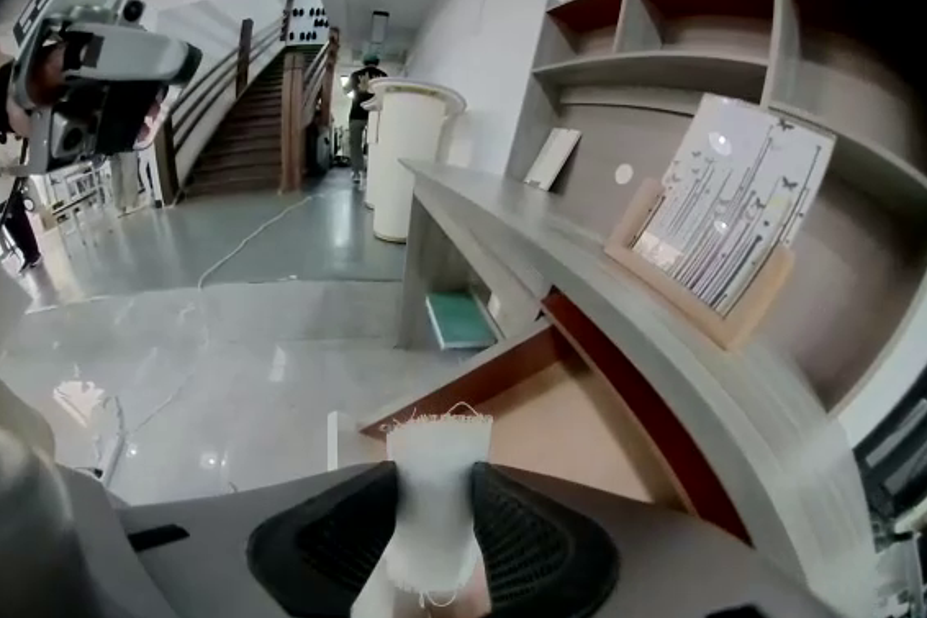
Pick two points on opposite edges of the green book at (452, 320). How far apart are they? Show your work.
Actual size ≈ 19.2 cm
Edge pixels: (431, 320), (490, 320)
Size in pixels = 490 − 431 = 59 px
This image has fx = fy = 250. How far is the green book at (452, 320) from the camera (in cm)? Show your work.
Depth = focal length × actual size / size in pixels = 250 × 19.2 / 59 = 81.4 cm
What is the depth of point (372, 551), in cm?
7.3
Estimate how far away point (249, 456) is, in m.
0.585
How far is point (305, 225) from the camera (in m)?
1.277
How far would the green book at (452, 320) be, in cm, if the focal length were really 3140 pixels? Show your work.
Depth = focal length × actual size / size in pixels = 3140 × 19.2 / 59 = 1021.8 cm
